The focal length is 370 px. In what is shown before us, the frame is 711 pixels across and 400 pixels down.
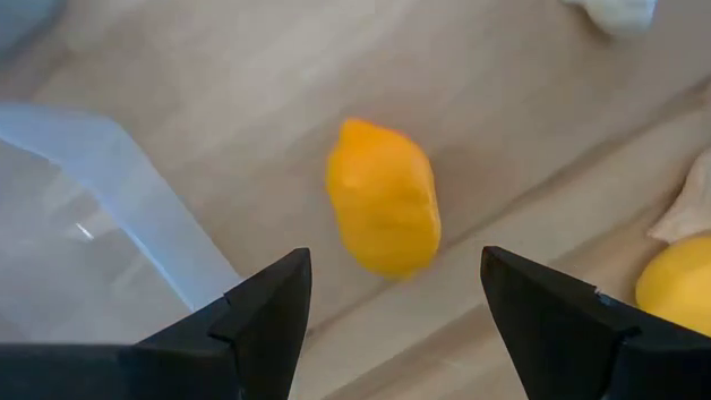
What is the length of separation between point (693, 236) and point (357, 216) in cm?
19.1

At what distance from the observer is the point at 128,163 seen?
17.0cm

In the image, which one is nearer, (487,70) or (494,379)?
(487,70)

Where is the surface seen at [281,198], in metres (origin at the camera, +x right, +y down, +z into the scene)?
(-0.040, -0.001, 0.199)

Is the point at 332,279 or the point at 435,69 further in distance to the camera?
the point at 332,279

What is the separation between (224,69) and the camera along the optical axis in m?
0.18

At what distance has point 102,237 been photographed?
0.20 m

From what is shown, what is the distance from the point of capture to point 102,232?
0.654 feet

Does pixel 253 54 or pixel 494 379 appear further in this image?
pixel 494 379

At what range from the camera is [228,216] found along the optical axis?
20.0 centimetres

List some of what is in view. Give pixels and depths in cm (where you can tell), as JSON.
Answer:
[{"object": "clear basket", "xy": [102, 211]}, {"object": "orange lemon", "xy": [384, 200], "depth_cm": 15.1}]

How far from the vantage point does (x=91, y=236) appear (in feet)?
0.66

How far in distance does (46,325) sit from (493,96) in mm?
282

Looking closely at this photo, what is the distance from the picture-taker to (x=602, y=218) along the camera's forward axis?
0.21 meters

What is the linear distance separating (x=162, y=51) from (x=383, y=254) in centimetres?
14.3

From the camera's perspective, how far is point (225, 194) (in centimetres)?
19.7

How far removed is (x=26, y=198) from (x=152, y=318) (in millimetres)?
91

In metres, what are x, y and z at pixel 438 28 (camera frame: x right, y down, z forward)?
(0.041, -0.084, 0.179)
